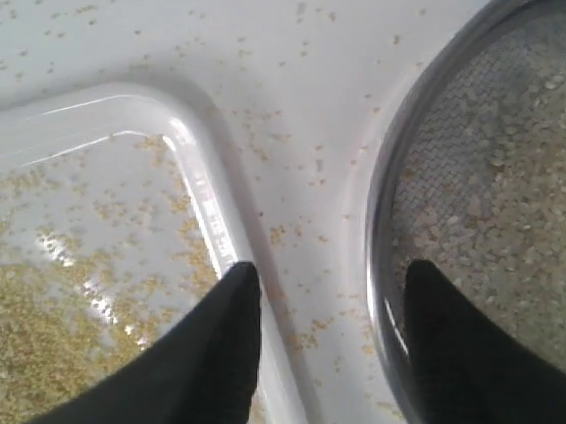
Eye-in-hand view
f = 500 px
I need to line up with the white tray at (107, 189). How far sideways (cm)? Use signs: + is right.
-8.5
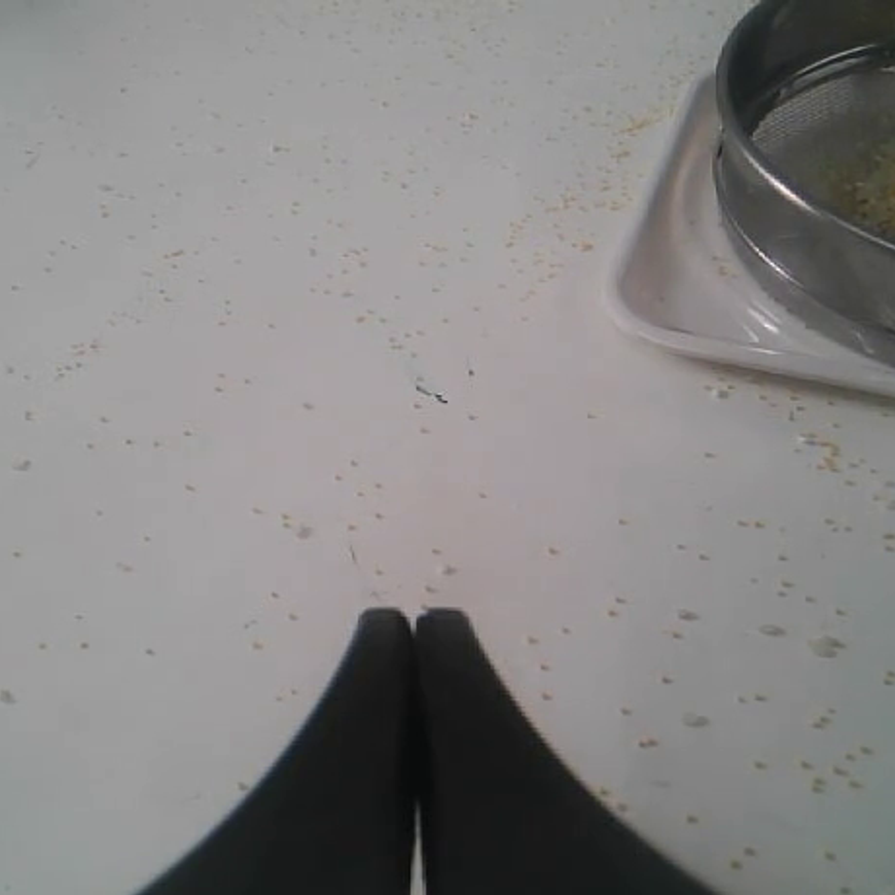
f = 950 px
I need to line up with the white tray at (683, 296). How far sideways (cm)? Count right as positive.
10.0
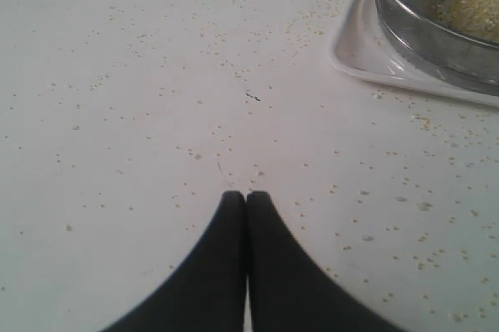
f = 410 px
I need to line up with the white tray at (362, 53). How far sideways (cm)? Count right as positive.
10.1
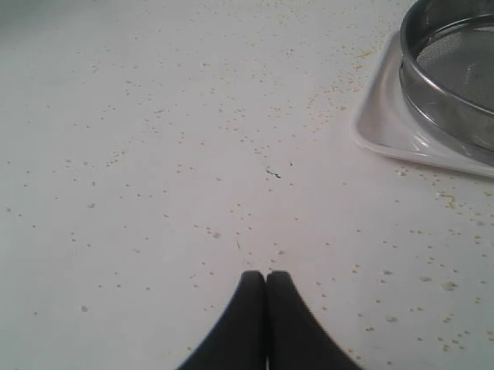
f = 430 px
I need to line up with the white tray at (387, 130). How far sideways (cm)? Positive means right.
10.2
